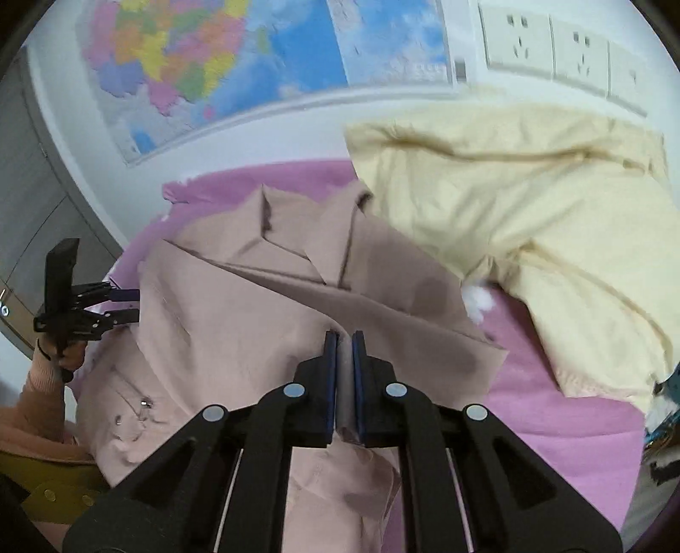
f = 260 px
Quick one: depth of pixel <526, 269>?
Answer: 15.2 cm
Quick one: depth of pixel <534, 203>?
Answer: 17.0 cm
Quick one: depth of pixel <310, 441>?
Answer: 6.3 cm
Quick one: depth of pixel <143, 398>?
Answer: 21.5 cm
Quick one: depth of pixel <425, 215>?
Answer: 25.3 cm
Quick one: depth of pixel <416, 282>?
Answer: 21.3 cm
